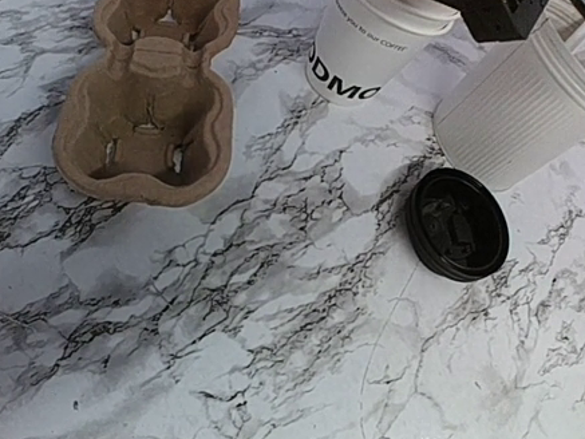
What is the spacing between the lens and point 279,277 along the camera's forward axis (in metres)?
0.293

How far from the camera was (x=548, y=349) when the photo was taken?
0.341m

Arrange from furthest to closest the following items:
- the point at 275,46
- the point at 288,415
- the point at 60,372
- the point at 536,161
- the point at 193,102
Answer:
the point at 275,46 > the point at 536,161 > the point at 193,102 > the point at 288,415 > the point at 60,372

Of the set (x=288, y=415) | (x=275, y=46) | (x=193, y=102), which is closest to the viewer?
(x=288, y=415)

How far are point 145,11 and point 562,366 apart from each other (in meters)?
0.472

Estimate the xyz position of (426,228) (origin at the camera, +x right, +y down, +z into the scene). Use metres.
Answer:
(0.101, 0.006, 0.332)

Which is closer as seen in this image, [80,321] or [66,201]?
[80,321]

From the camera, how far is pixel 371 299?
30.7cm

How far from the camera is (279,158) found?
32.9 centimetres

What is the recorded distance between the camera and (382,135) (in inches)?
14.50

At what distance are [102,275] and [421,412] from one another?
23.1cm

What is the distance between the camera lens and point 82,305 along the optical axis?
0.811ft

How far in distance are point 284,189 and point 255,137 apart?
0.046 metres

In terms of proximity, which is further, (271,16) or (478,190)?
(271,16)

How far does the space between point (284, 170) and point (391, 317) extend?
129mm

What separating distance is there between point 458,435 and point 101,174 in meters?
0.307

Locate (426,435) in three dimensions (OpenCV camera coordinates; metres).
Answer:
(0.094, 0.148, 0.279)

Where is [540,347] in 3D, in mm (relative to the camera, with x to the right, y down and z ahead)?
(215, 106, 339)

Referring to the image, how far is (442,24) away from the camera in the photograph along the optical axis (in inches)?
10.58

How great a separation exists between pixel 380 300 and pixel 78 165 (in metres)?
0.217

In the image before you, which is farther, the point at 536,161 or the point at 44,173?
the point at 536,161

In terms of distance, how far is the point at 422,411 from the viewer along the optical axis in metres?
0.286

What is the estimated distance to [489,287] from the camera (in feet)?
1.131
